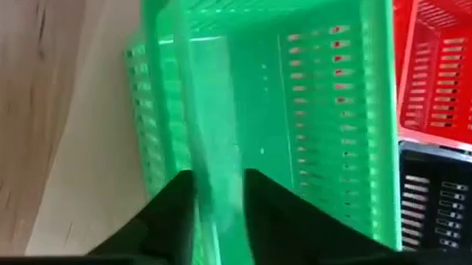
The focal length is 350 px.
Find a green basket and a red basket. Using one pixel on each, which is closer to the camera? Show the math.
Green basket: at (261, 50), depth ≈ 17.5 cm
Red basket: at (458, 10), depth ≈ 25.2 cm
Depths: 17.5 < 25.2
Closer to the camera: green basket
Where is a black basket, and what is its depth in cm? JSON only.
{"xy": [442, 173], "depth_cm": 26.1}
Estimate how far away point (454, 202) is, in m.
0.256
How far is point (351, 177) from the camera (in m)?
0.161
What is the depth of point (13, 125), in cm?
13.8
